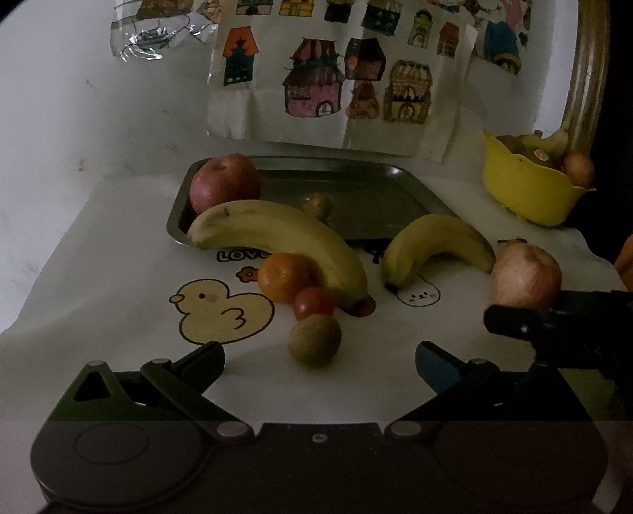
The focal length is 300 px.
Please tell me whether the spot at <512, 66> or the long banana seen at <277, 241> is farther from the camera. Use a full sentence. Of the spot at <512, 66> and the long banana seen at <277, 241>, the more remote from the camera is the spot at <512, 66>.
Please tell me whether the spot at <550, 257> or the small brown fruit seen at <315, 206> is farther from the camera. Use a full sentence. Of the spot at <550, 257> and the small brown fruit seen at <315, 206>, the more remote from the camera is the small brown fruit seen at <315, 206>.
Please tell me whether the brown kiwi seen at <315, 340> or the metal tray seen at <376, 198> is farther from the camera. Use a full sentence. Of the brown kiwi seen at <315, 340> and the metal tray seen at <376, 198>, the more remote from the camera is the metal tray.
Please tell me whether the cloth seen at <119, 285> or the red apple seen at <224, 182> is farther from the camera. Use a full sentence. Of the cloth seen at <119, 285> and the red apple seen at <224, 182>, the more remote from the camera is the red apple.
